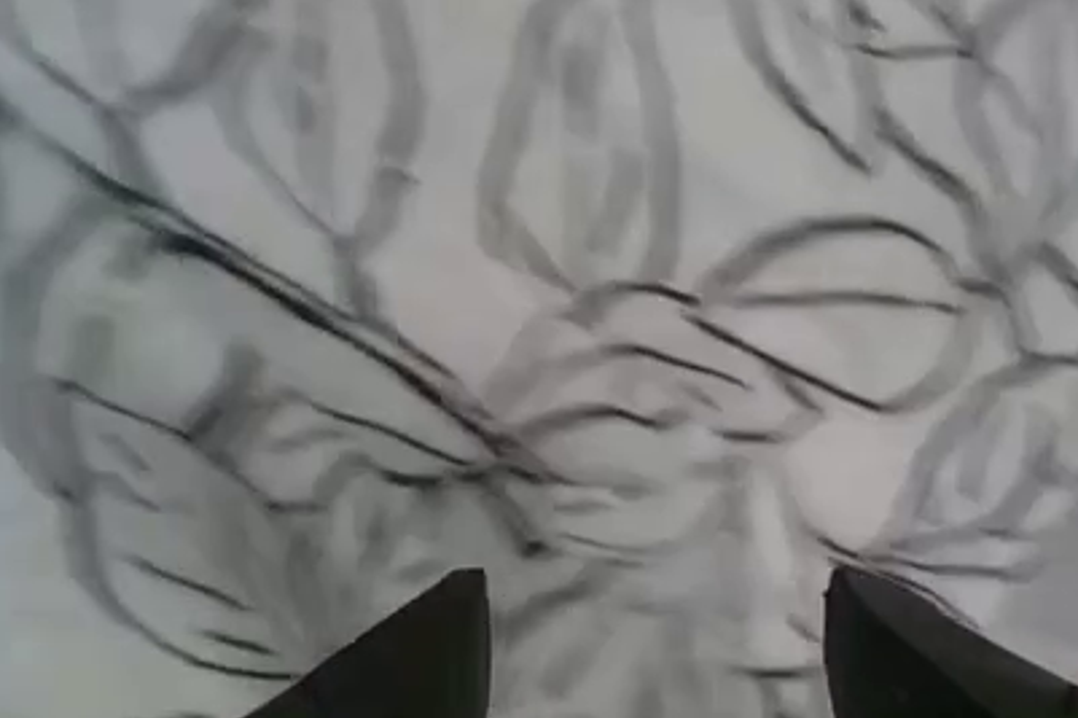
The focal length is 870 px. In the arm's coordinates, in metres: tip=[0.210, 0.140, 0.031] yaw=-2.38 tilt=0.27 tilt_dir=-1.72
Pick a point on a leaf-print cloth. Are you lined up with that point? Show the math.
Leaf-print cloth: at (275, 294)
Going straight down, the gripper lands at: (598, 546)
Offset right in the image ≈ -0.046 m
Offset up in the image ≈ 0.039 m
Image right, in the arm's axes = (cos(yaw), sin(yaw)) = (cos(-2.38), sin(-2.38)) = (-0.724, -0.690)
Image up, in the arm's axes = (-sin(yaw), cos(yaw)) = (0.690, -0.724)
Move = offset right × image right + offset up × image up = -0.046 × (-0.724, -0.690) + 0.039 × (0.690, -0.724) = (0.060, 0.004) m
New position = tip + move = (0.210, 0.140) + (0.060, 0.004) = (0.270, 0.144) m
Distance to move = √(0.060² + 0.004²) = 0.060 m
Lined up (within 0.02 m)? 0.060 ≥ 0.02, so no
